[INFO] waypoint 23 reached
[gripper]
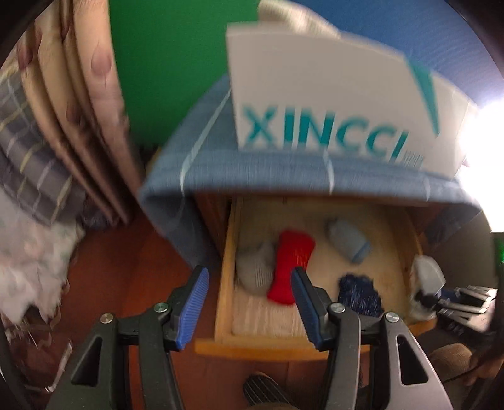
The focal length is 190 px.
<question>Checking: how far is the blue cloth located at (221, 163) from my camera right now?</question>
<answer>around 165 mm</answer>
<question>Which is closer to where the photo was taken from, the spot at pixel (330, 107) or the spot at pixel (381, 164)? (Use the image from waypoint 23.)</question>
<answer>the spot at pixel (330, 107)</answer>
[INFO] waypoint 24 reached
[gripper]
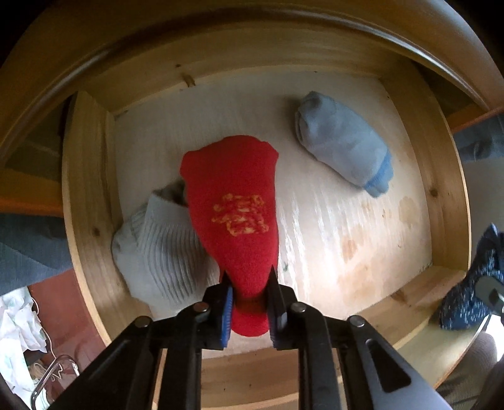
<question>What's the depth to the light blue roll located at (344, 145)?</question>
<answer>around 123 mm</answer>
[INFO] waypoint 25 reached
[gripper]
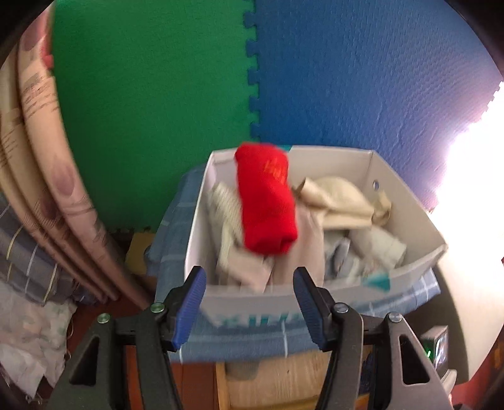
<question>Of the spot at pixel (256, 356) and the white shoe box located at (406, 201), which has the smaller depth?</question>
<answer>the spot at pixel (256, 356)</answer>
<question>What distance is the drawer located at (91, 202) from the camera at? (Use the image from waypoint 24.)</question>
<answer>around 112 mm</answer>
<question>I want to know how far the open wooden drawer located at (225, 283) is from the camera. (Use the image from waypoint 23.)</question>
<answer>around 264 mm</answer>
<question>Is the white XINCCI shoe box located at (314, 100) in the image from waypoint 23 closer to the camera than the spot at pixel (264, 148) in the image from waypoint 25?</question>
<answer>yes</answer>
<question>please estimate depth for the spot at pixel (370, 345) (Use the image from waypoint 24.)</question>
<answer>around 51 mm</answer>
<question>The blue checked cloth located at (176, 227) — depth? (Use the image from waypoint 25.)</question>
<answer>around 330 mm</answer>
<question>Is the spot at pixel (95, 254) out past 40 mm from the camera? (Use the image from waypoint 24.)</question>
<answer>yes</answer>
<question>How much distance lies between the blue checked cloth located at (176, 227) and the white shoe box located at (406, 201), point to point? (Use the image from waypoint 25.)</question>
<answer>around 381 mm</answer>
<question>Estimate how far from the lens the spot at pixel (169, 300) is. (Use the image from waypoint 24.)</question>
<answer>around 119 mm</answer>
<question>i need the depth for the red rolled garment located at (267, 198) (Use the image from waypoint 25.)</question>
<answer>around 173 mm</answer>
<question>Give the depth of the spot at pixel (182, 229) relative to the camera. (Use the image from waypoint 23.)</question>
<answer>around 264 mm</answer>
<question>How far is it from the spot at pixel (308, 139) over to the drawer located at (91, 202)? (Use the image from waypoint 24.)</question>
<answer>around 176 mm</answer>
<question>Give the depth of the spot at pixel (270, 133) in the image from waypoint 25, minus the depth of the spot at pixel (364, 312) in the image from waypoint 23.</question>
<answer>230 mm</answer>
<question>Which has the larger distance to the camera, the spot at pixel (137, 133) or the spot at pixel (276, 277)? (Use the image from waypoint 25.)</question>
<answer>the spot at pixel (137, 133)</answer>
